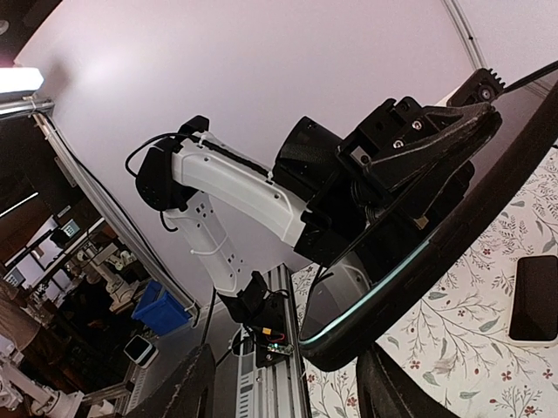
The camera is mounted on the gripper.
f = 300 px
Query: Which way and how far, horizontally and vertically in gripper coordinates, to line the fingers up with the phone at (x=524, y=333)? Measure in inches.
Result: right: 12.0 inches / down: 6.6 inches
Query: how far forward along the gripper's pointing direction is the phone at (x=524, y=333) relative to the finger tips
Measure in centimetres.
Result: roughly 10.6 centimetres
